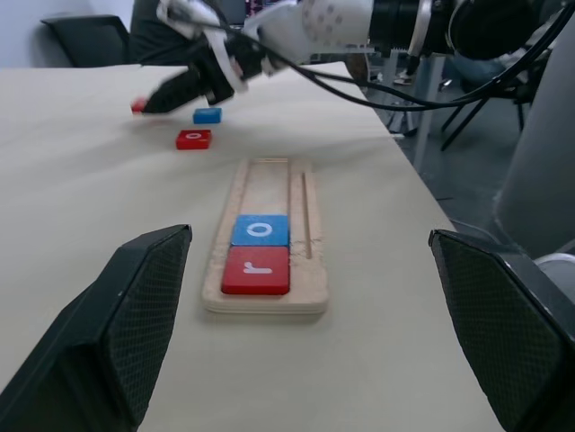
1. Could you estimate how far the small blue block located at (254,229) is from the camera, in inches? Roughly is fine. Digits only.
8
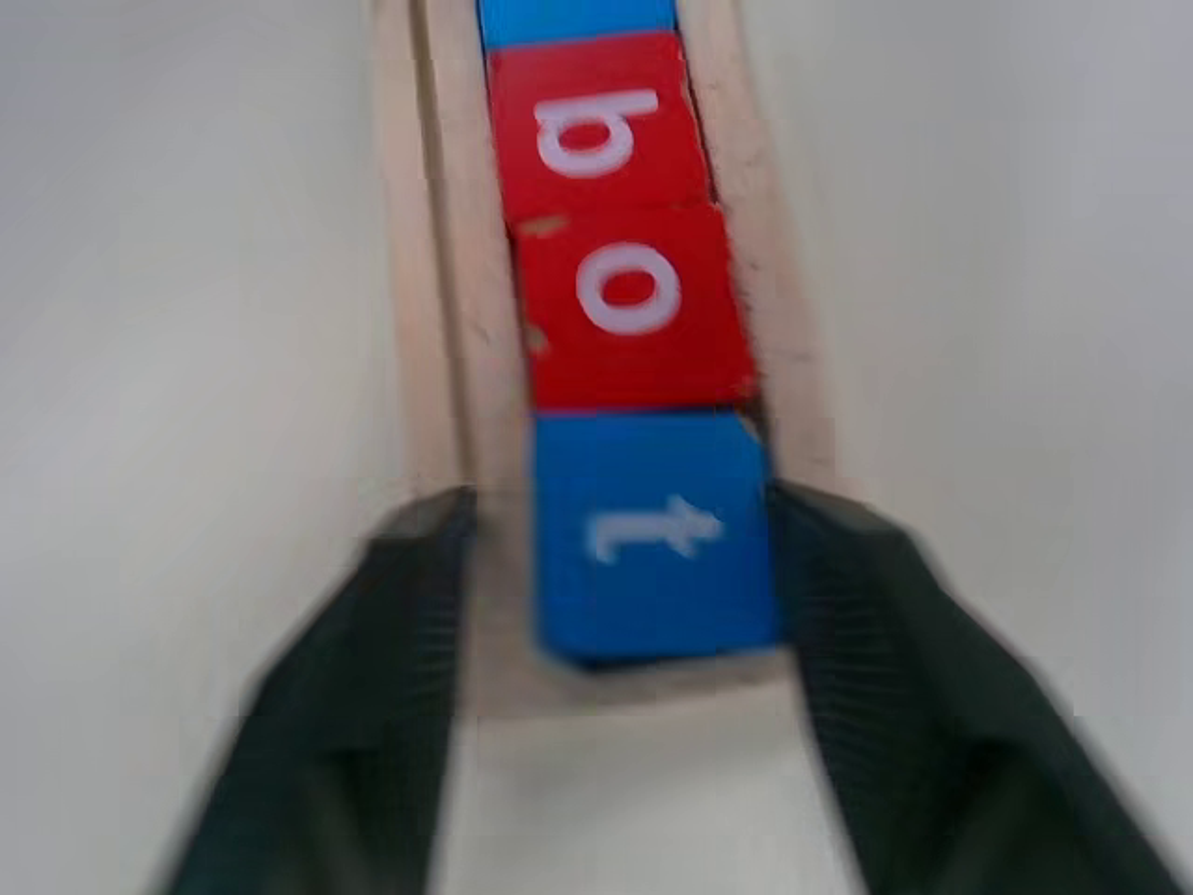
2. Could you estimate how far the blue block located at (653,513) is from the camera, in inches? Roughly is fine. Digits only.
4
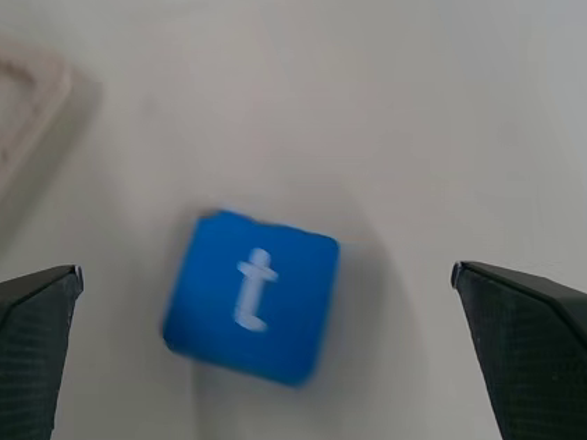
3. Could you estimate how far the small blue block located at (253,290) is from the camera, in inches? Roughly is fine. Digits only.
5
